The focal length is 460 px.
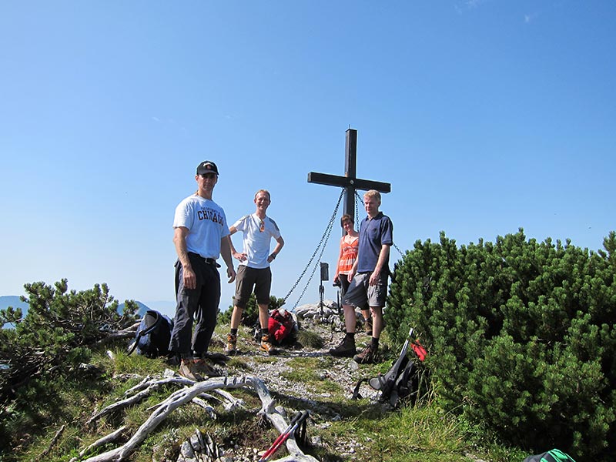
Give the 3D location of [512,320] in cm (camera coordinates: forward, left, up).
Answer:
(423, -189, -83)

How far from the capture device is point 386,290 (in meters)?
6.54

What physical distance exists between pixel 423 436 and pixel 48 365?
4028 mm

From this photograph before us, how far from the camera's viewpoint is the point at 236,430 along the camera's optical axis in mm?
3703

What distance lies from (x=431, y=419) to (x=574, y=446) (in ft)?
3.95

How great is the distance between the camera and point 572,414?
11.4 ft

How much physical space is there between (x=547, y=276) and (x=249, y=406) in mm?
3069

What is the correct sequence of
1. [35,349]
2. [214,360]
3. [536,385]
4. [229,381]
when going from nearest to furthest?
[536,385]
[229,381]
[35,349]
[214,360]

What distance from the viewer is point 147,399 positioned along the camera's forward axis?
4.29 meters

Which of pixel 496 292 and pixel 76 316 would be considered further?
pixel 76 316

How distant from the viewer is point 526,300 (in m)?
4.59

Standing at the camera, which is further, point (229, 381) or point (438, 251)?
point (438, 251)

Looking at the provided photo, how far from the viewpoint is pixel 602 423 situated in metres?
3.32

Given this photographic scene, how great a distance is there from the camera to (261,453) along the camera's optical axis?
11.3ft

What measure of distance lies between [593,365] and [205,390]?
123 inches

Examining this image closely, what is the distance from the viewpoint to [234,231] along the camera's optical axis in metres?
7.03

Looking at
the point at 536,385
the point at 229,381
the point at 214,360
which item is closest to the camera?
the point at 536,385

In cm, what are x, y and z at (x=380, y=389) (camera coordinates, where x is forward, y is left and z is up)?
(478, -76, -165)

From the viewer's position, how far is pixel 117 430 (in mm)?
3904

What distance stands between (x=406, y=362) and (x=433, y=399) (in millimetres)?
458

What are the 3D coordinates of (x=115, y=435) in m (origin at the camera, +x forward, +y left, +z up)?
(3.78, 1.59, -1.69)

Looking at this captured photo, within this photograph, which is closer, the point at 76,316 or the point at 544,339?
the point at 544,339

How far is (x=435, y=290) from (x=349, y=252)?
290 cm
